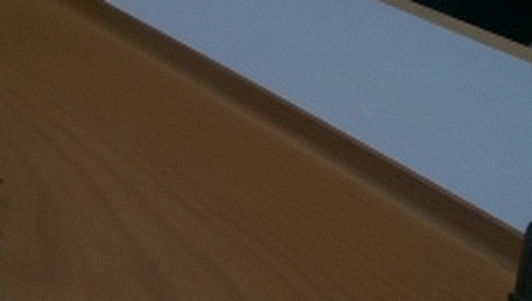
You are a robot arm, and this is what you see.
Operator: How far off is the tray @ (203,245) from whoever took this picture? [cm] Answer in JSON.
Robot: {"value_cm": 19.3}
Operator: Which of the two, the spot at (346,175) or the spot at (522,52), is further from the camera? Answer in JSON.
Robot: {"value": "spot at (522,52)"}
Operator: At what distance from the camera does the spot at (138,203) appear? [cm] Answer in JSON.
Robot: {"value_cm": 20.3}
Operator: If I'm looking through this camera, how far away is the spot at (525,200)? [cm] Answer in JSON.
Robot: {"value_cm": 27.0}
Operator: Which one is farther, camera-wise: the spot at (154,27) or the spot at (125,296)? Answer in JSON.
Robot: {"value": "spot at (154,27)"}
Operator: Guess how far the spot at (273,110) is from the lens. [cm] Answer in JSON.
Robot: {"value_cm": 27.2}
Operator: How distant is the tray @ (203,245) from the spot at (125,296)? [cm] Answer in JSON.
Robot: {"value_cm": 3.6}
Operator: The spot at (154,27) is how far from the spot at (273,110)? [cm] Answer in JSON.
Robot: {"value_cm": 9.2}
